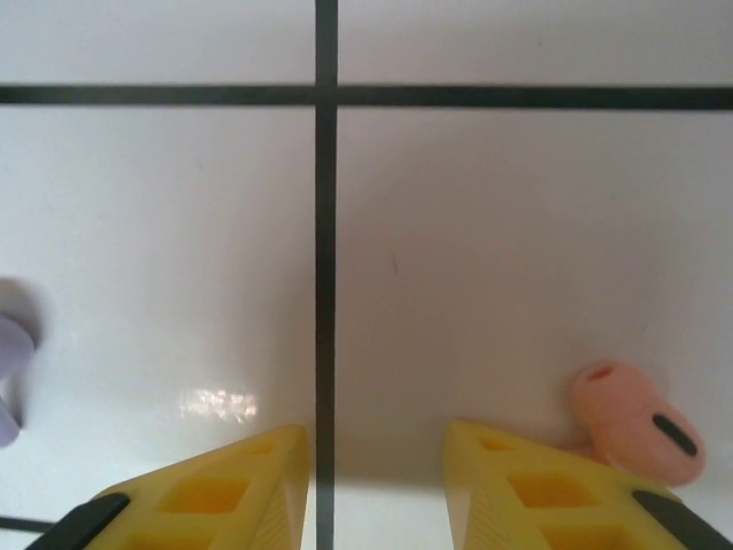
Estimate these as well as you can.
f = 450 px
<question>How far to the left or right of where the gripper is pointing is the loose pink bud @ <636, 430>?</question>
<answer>Right: 4.9 centimetres</answer>
